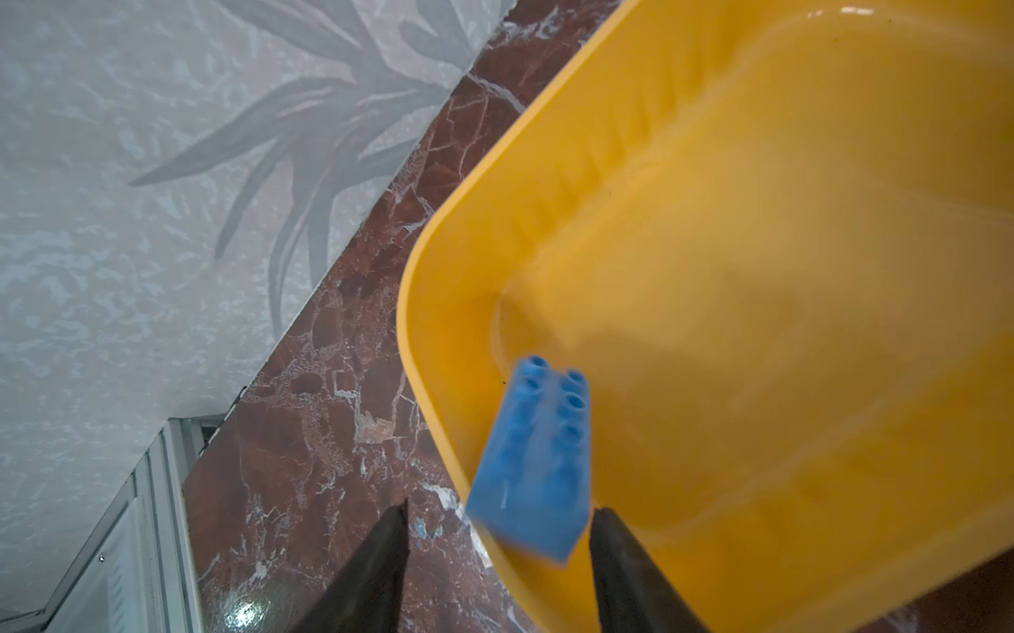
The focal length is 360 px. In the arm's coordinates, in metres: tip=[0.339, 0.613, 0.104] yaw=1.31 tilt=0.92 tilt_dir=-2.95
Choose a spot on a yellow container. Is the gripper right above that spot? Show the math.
Yellow container: at (769, 220)
Going straight down, the gripper lands at: (490, 522)
Offset right in the image ~ 0.090 m
Offset up in the image ~ 0.102 m
Image right, in the arm's axes = (cos(yaw), sin(yaw)) = (cos(1.31), sin(1.31)) = (0.258, 0.966)
Image up, in the arm's axes = (-sin(yaw), cos(yaw)) = (-0.966, 0.258)
Move = offset right * image right + offset up * image up = 0.090 * (0.258, 0.966) + 0.102 * (-0.966, 0.258) = (-0.075, 0.113) m
Target = tip + move = (0.339, 0.613) + (-0.075, 0.113) = (0.264, 0.726) m
Distance to move = sqrt((-0.075)**2 + 0.113**2) = 0.136 m
Lined up (within 0.02 m)? 0.136 >= 0.02, so no
